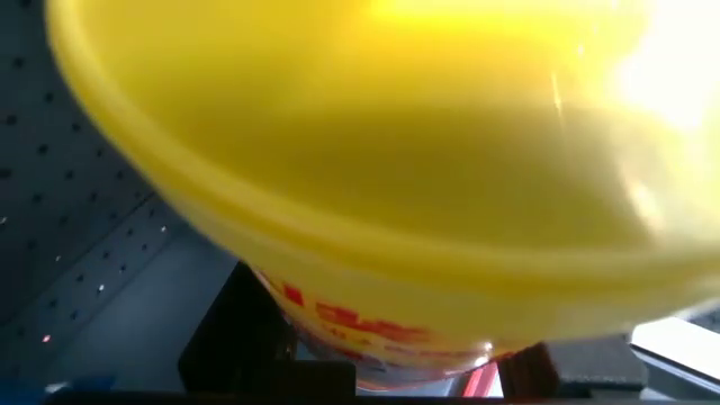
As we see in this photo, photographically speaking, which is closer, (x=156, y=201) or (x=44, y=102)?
(x=44, y=102)

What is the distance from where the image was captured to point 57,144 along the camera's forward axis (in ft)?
0.770

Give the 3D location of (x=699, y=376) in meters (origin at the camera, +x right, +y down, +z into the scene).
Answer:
(0.338, 0.168, 0.363)

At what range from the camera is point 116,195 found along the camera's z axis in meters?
0.282

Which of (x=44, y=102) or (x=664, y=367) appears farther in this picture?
(x=664, y=367)

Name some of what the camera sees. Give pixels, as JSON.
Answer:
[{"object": "yellow lid", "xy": [383, 169]}]

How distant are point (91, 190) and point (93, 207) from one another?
0.045 ft

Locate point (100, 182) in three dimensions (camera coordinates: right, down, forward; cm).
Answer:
(-19.0, -1.8, 26.8)

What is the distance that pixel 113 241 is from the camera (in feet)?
0.951

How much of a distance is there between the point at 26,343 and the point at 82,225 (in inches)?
3.40

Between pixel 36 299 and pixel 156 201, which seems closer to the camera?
pixel 36 299

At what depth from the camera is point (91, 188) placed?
0.264 meters

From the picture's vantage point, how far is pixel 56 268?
0.844 feet

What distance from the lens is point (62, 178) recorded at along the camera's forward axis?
24.4 cm

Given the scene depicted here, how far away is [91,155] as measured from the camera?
25.6 cm

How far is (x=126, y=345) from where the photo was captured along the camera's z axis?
0.281m

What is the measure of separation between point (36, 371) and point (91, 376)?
0.036 metres

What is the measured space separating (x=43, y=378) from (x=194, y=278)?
11.8 centimetres
